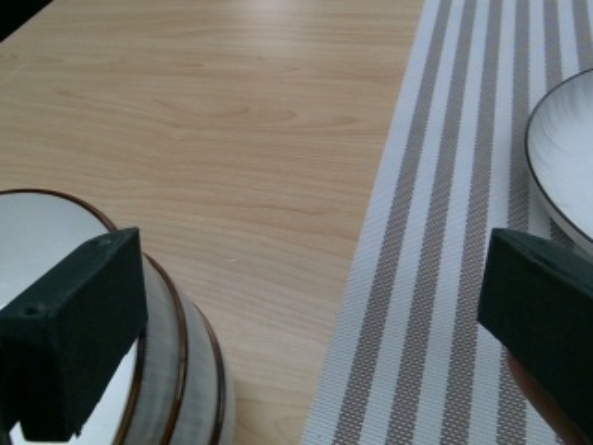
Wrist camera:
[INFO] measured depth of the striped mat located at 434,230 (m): 0.249
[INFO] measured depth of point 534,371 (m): 0.079
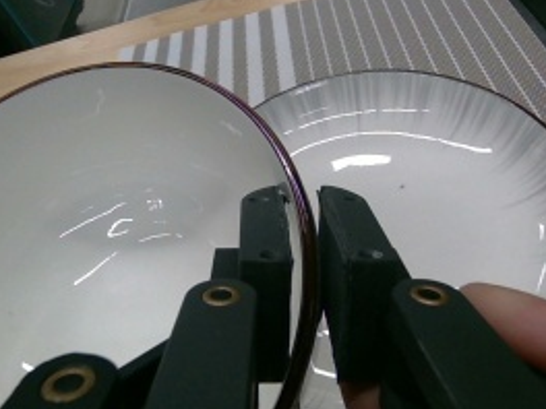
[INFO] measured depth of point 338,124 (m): 0.253
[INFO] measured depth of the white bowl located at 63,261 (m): 0.175
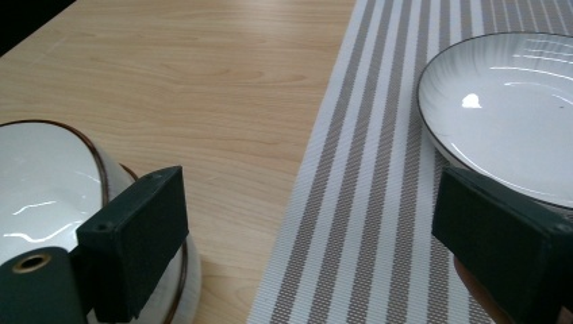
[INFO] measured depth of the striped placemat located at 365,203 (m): 0.223
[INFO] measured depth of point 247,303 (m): 0.194
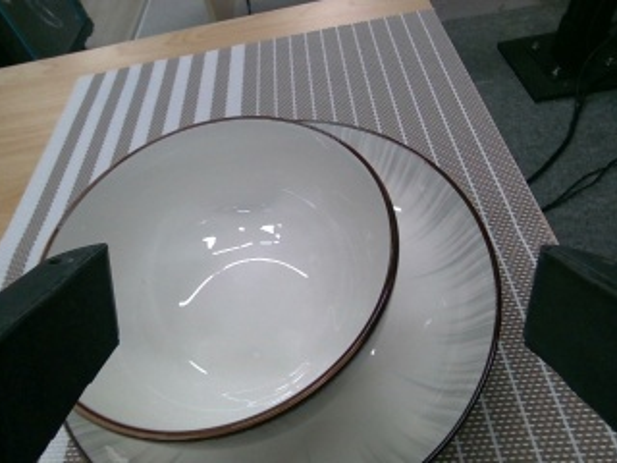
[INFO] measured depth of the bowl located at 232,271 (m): 0.197
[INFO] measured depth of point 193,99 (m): 0.307
